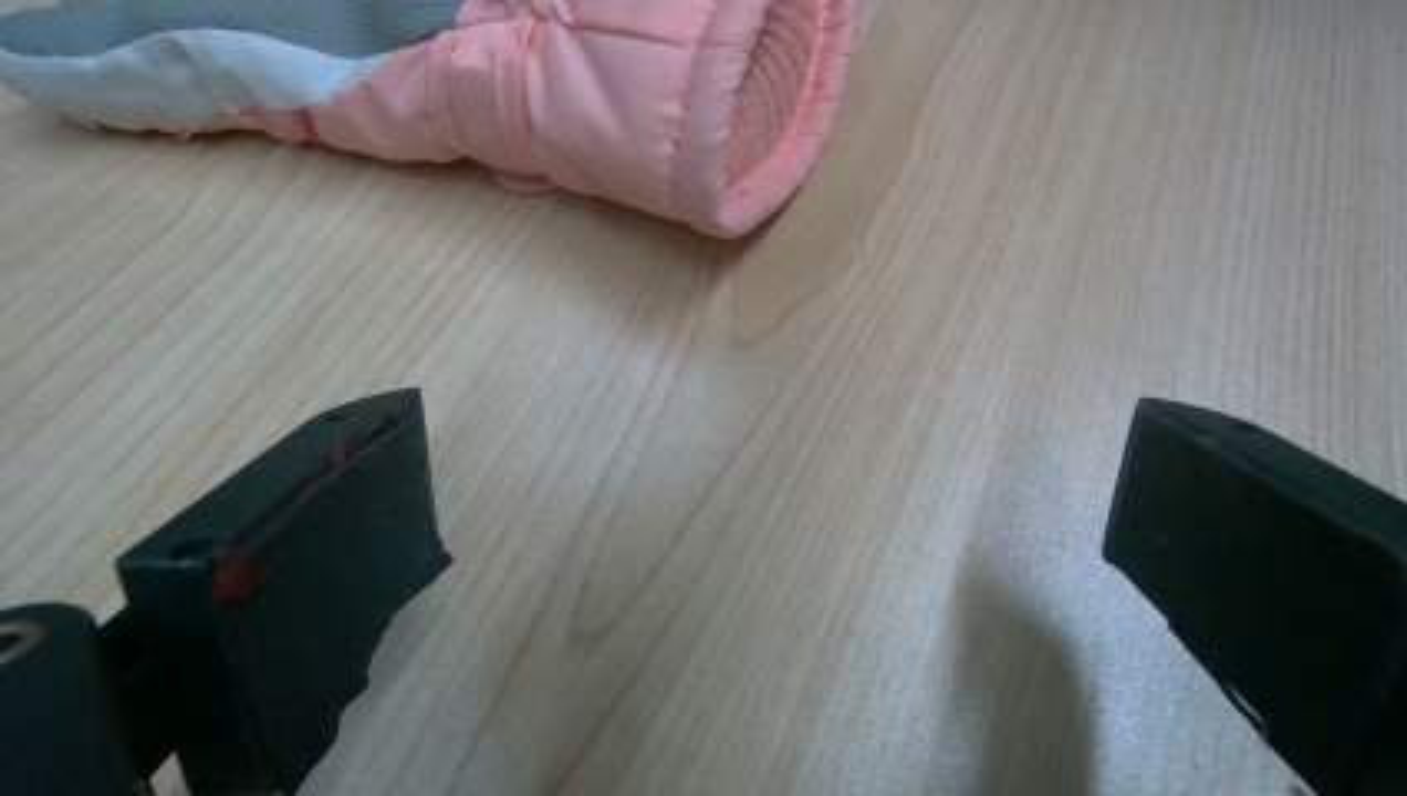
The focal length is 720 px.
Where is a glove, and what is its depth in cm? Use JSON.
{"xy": [652, 104], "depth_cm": 11.8}
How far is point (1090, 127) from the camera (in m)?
0.160
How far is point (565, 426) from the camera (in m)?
0.126
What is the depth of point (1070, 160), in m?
0.155
